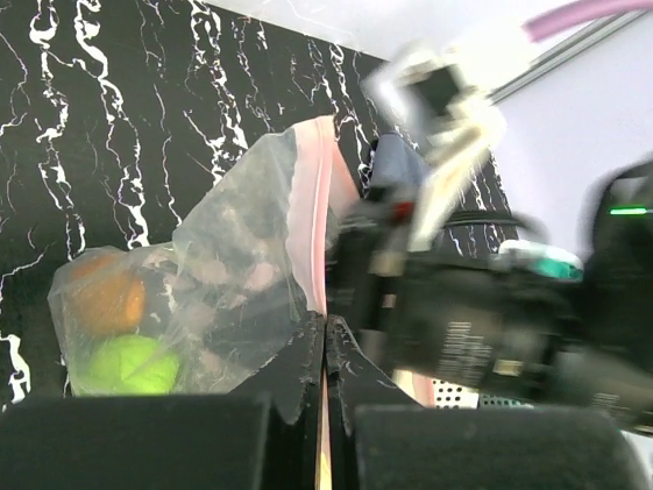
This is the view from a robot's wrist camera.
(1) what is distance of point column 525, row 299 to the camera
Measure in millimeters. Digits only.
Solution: 175
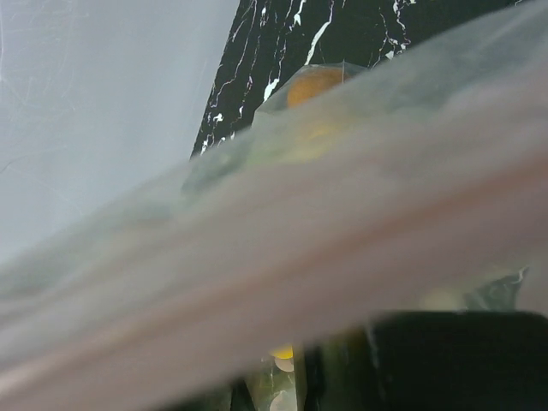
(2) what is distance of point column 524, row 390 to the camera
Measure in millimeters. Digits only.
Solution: 30
